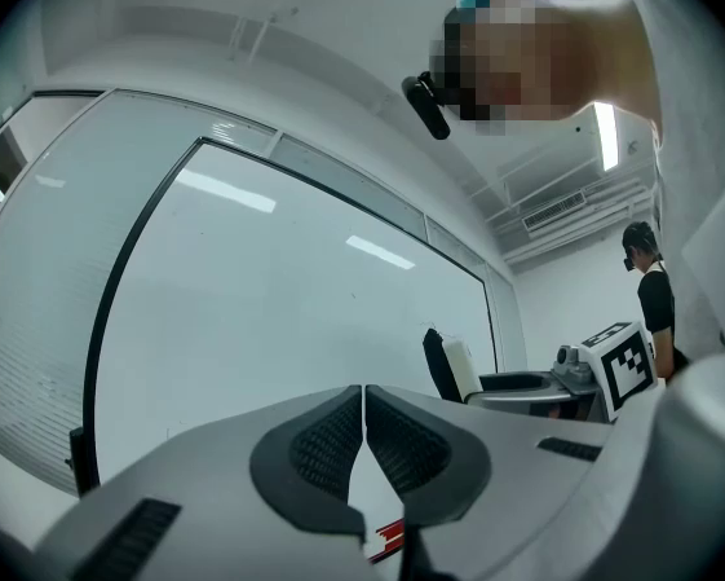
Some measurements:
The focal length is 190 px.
1. The whiteboard seen at (273, 315) — depth?
~30.1 cm
2. Point (184, 264) — depth?
~23.7 cm
3. Point (407, 131) — depth?
~171.4 cm
4. Point (499, 206) — depth?
~241.4 cm
